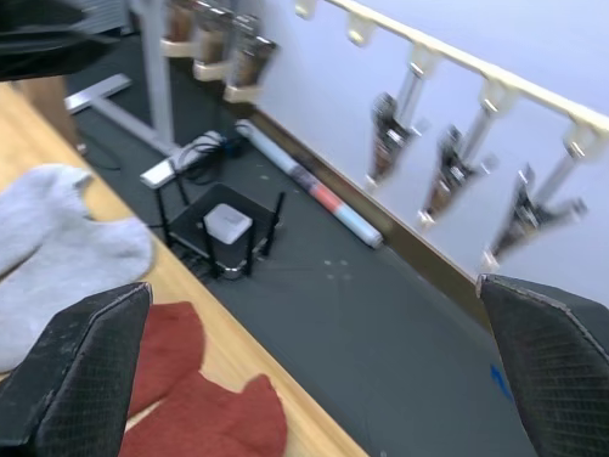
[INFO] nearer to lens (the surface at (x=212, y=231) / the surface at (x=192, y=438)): The surface at (x=192, y=438).
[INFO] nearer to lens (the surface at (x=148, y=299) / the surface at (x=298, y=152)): The surface at (x=148, y=299).
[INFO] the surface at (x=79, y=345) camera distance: 2.7 inches.
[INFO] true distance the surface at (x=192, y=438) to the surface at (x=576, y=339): 12.6 inches.
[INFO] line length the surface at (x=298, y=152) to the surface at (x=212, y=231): 16.6 inches.
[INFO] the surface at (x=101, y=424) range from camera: 2.9 inches.
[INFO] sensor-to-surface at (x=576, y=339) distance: 2.9 inches.
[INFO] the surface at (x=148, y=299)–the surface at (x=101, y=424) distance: 1.4 inches.
